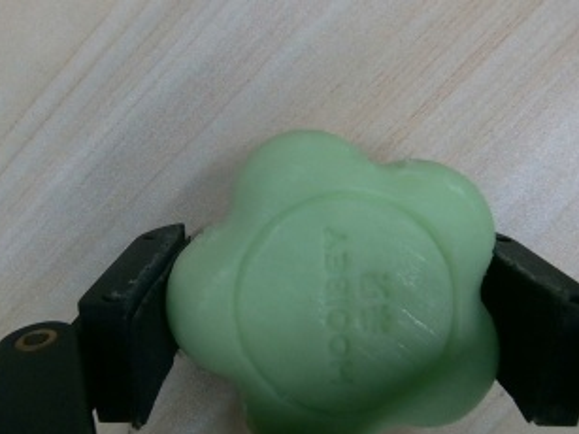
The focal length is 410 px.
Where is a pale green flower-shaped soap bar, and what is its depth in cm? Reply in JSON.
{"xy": [327, 310], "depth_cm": 6.4}
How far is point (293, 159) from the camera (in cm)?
6.7
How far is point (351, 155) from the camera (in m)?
0.068
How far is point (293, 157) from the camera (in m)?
0.067
